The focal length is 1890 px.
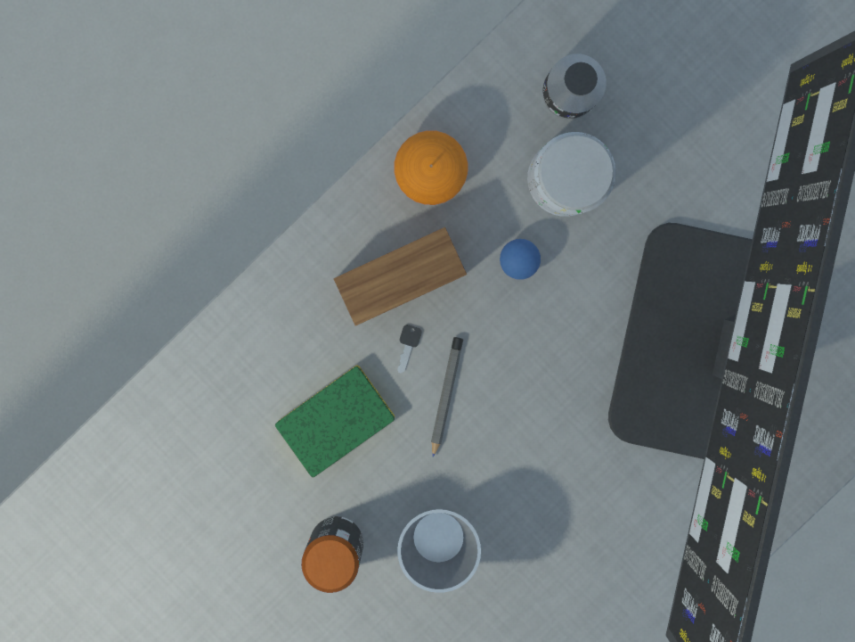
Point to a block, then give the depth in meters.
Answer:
[400, 276], 1.788 meters

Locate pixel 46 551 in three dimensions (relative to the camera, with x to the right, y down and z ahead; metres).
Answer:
(-0.375, 0.227, 1.857)

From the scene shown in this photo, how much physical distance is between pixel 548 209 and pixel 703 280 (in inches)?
6.86

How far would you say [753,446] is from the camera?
59.42 inches

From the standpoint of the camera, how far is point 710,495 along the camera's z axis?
1.654 m

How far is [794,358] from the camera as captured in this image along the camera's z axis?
1420mm

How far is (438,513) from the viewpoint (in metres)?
1.852

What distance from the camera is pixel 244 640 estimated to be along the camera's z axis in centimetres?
186.1

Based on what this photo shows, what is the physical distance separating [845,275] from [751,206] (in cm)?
11.5

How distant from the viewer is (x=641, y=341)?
1.841 metres

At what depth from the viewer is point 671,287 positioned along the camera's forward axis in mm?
1839

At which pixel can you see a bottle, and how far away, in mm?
[574,86], 1707 mm

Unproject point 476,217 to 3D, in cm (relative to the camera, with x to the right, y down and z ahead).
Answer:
(4.8, -10.2, 184.7)

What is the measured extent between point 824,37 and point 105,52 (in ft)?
3.701

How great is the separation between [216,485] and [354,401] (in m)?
0.162

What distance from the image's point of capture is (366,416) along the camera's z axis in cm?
182.9

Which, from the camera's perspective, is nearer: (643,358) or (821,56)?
(821,56)

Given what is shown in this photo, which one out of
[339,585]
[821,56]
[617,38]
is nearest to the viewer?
[821,56]

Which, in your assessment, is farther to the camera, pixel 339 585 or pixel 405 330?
pixel 405 330
